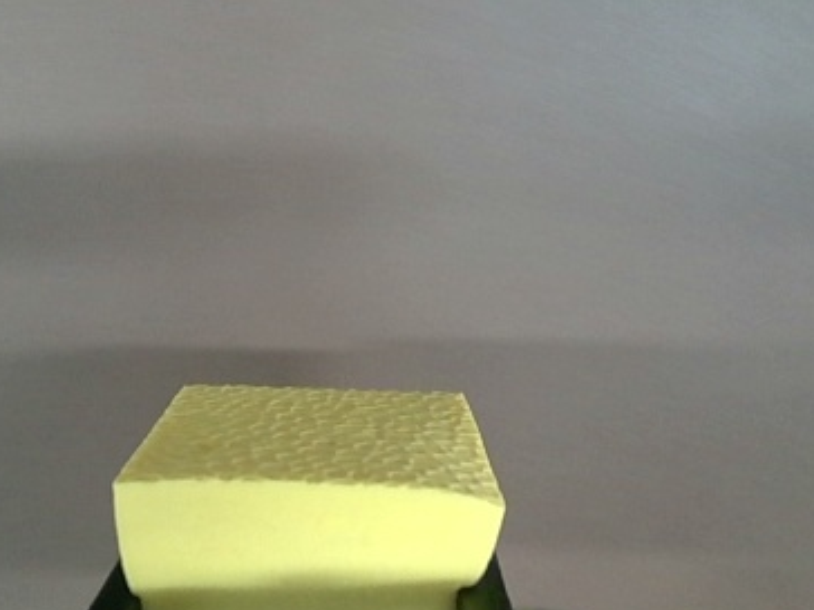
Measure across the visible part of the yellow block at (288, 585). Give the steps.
Actual size ≈ 5.1 cm
Opposite edges: (130, 585), (468, 585)
Apparent size = 468 − 130 = 338 px
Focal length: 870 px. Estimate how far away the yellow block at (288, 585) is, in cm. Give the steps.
Depth = focal length × actual size / apparent size = 870 × 5.1 / 338 = 13.1 cm
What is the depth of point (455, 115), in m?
0.239
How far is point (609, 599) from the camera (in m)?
0.265
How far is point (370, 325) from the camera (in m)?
0.249
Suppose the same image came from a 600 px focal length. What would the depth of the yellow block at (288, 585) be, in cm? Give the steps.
Depth = focal length × actual size / apparent size = 600 × 5.1 / 338 = 9.1 cm
